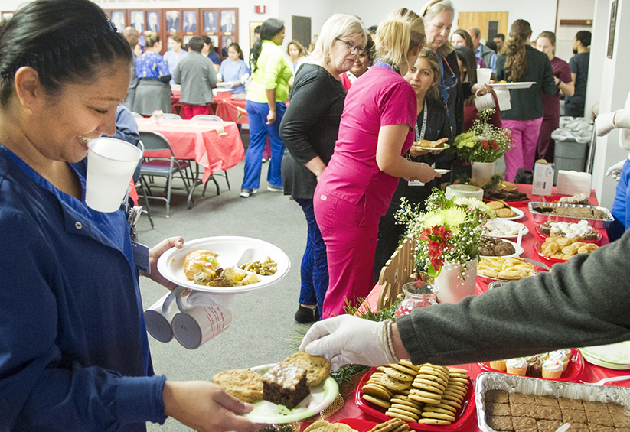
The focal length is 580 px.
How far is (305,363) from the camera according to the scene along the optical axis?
121cm

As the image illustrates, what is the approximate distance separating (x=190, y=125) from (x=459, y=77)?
3011mm

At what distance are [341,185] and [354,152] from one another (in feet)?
0.48

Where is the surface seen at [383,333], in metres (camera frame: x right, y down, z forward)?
(0.14, 0.23, 1.16)

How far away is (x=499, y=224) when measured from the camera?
261 cm

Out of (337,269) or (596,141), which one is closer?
(337,269)

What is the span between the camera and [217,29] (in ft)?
33.6

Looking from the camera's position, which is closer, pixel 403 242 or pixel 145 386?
pixel 145 386

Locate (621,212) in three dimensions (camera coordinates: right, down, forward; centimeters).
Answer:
(145, -2, 268)

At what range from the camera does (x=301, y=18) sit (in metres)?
10.2

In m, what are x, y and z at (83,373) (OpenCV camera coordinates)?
(-0.35, 0.24, 0.92)

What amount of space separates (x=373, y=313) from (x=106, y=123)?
953 millimetres

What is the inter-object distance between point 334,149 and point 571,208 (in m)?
1.25

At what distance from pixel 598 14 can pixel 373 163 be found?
19.6 ft

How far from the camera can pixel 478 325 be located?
3.47 ft

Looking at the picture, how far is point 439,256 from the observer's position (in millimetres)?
1741

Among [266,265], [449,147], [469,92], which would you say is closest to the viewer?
[266,265]

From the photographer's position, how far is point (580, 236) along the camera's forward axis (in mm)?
2419

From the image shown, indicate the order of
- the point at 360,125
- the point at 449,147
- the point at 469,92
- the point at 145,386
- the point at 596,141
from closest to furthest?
the point at 145,386 → the point at 360,125 → the point at 449,147 → the point at 469,92 → the point at 596,141

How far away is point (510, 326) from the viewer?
1032mm

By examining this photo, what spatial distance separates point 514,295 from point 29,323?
2.61 feet

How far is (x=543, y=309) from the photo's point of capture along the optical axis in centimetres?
101

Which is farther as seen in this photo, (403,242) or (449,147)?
(449,147)
